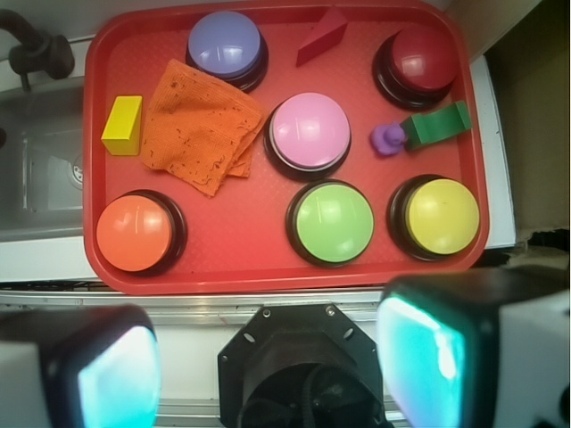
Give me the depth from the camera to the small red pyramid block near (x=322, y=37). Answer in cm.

approximately 28.7 cm

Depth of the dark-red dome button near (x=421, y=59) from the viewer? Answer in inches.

approximately 10.9 in

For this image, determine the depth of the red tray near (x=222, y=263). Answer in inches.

approximately 11.7 in

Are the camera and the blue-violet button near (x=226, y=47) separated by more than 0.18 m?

yep

